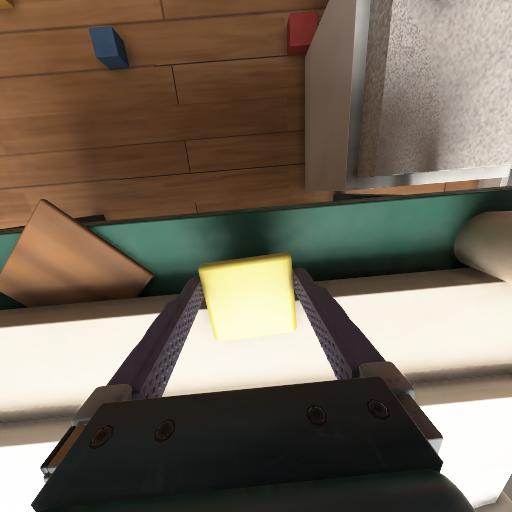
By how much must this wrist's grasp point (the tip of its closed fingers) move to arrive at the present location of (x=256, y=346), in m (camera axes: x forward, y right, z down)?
(0.030, 0.007, 0.070)

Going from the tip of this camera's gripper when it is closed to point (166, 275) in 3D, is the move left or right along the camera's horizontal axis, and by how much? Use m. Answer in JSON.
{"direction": "left", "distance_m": 0.091}

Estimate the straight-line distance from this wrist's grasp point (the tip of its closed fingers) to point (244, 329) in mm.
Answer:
43

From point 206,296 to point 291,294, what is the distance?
71mm

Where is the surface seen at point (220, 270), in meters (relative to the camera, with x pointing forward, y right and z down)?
(0.153, -0.028, 0.011)

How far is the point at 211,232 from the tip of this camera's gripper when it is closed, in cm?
6.8

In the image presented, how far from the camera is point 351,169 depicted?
0.521 metres

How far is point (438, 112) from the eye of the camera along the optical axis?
1.368 feet

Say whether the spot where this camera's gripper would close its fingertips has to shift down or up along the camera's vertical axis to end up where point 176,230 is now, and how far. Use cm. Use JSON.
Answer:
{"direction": "up", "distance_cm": 4.8}

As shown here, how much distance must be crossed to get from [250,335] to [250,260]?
7.0 centimetres

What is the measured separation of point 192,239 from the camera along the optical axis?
20.0cm

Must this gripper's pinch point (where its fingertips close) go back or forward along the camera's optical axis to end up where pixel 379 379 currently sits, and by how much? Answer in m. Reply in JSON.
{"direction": "back", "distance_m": 0.112}

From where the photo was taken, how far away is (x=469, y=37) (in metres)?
0.379

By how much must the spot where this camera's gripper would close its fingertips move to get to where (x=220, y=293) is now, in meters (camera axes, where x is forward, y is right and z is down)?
(-0.008, -0.022, 0.009)

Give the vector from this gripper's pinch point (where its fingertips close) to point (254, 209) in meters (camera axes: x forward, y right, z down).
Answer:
(0.051, 0.005, -0.074)

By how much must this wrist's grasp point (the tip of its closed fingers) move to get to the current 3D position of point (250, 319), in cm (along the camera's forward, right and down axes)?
(0.1, 0.2, 3.3)

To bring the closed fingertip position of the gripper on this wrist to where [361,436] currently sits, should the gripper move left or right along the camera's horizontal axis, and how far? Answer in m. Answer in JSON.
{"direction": "right", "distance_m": 0.030}

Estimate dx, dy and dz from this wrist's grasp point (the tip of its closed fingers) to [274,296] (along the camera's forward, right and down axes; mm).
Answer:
(-5, 22, 12)

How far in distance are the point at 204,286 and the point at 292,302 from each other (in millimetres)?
75

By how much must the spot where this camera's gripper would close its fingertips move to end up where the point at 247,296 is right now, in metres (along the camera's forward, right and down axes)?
(-0.006, 0.000, 0.012)
